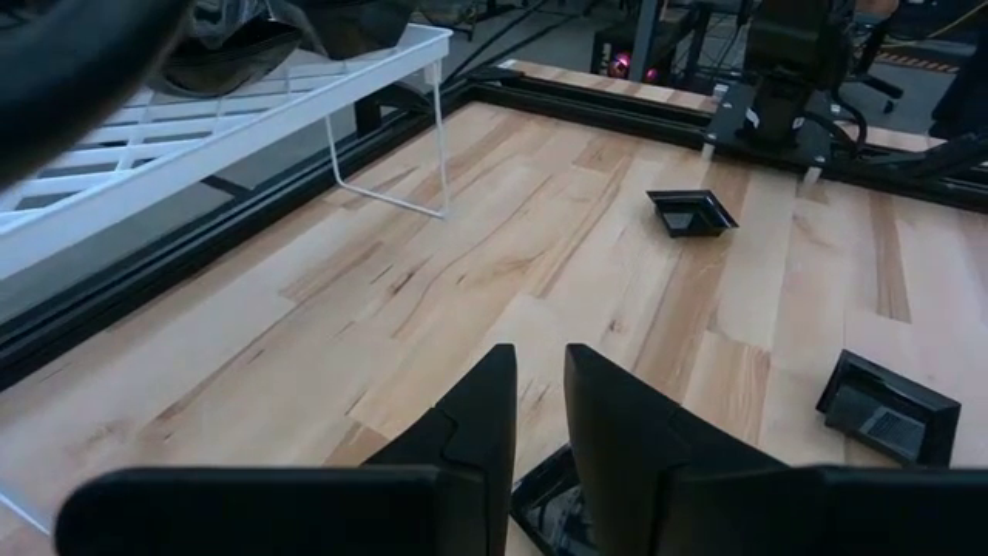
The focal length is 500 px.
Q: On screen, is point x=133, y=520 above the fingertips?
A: No.
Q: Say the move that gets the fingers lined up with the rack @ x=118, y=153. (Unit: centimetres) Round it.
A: Shift 18cm to the left and 3cm up.
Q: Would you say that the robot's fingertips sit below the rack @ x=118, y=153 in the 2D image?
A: Yes.
